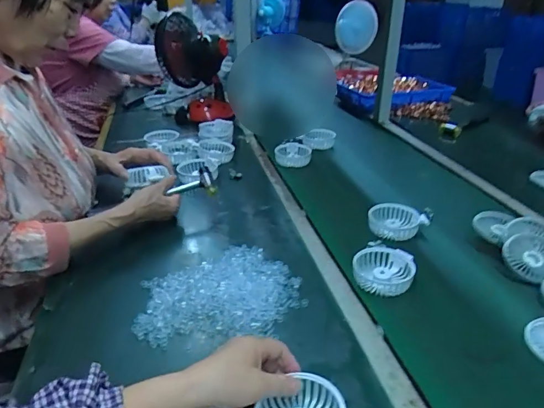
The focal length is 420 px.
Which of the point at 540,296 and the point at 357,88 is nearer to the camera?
the point at 540,296

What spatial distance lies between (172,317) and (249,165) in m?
0.53

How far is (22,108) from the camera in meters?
0.69

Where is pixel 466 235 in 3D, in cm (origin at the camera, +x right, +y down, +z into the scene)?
(37.5, 6.1, 81.4)

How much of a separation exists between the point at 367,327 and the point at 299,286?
4.57 inches

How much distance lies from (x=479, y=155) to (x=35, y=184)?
1.32 m

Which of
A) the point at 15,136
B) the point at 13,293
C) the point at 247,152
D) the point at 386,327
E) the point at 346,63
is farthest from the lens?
the point at 346,63

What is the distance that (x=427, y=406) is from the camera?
0.47 m

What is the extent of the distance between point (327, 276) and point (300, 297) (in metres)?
0.08

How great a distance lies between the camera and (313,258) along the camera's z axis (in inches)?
27.79

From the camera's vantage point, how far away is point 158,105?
1554mm

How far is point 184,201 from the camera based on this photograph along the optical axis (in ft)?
2.89

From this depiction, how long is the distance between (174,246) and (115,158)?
0.797 feet

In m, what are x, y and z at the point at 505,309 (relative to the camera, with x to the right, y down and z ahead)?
(0.336, 0.152, 0.607)

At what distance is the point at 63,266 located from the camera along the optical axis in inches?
26.08

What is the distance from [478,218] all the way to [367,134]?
0.72m

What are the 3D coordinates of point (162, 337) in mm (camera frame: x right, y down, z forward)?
(-142, 174, 550)

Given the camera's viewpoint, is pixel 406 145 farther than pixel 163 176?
Yes

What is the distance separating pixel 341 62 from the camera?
2.35 meters

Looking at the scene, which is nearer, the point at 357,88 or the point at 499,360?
the point at 499,360

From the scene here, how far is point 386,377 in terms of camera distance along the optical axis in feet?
1.62

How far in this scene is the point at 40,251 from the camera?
2.015ft

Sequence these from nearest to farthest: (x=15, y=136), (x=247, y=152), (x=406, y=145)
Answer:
(x=15, y=136)
(x=247, y=152)
(x=406, y=145)
